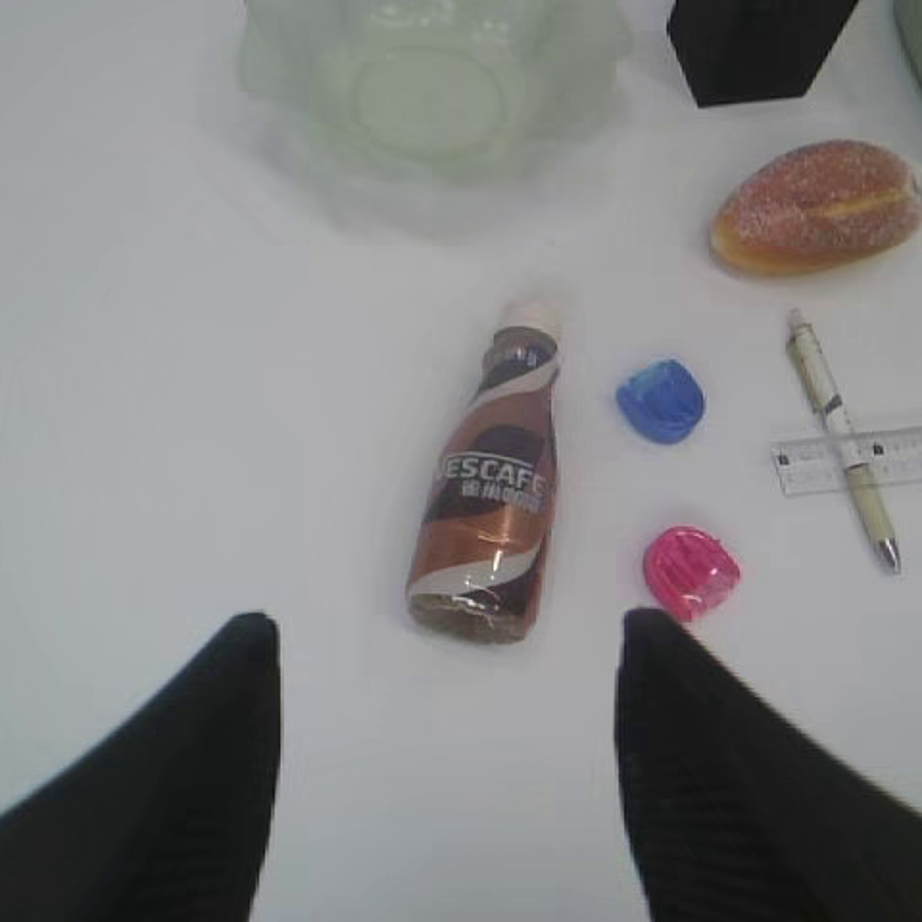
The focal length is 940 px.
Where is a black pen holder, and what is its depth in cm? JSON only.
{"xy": [742, 48], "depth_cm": 54.2}
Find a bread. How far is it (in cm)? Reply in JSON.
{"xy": [836, 202], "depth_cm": 48.4}
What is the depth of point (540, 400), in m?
0.437
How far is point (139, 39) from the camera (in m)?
0.578
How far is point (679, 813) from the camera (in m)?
0.096
